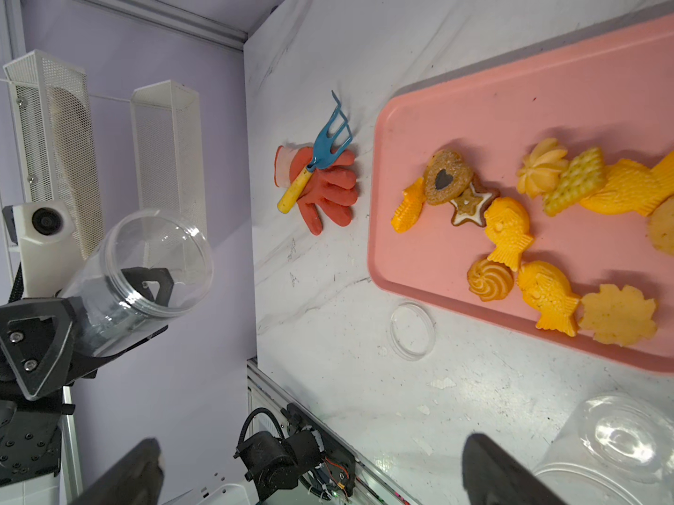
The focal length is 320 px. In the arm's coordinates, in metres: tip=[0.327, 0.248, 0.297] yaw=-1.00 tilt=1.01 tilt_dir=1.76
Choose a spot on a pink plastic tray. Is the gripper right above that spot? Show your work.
Pink plastic tray: at (660, 86)
Where the gripper would land: (596, 317)
Gap right in the picture ≈ 0.016 m
Gap up in the picture ≈ 0.153 m
Picture right, in the arm's axes = (cos(yaw), sin(yaw)) = (cos(-1.00), sin(-1.00)) = (0.540, -0.841)
Picture up, in the arm's axes = (-sin(yaw), cos(yaw)) = (0.841, 0.540)
Move = gap right · picture right + gap up · picture up = 0.016 · (0.540, -0.841) + 0.153 · (0.841, 0.540) = (0.137, 0.069) m
New position = tip + move = (0.327, 0.248) + (0.137, 0.069) = (0.464, 0.317) m
Distance to move = √(0.137² + 0.069²) = 0.153 m
Lined up (within 0.02 m)? 0.153 ≥ 0.02, so no
